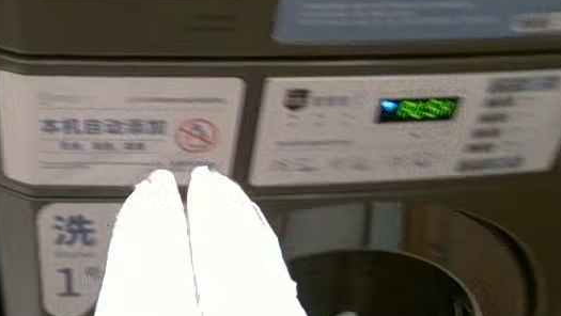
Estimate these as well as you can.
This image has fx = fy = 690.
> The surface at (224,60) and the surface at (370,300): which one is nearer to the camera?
The surface at (224,60)
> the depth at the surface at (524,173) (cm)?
68 centimeters
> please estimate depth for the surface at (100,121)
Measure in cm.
53 centimeters
